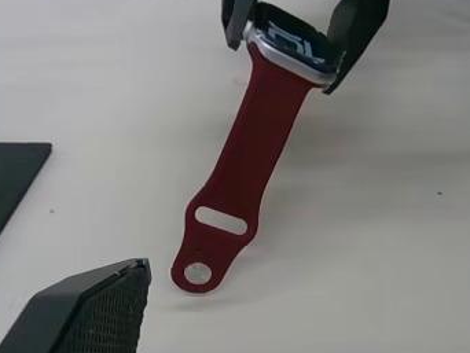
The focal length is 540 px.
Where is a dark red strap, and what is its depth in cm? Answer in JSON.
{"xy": [234, 188], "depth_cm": 21.5}
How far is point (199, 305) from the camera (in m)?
0.220
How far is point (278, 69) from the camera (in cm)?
19.7
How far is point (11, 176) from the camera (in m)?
0.296
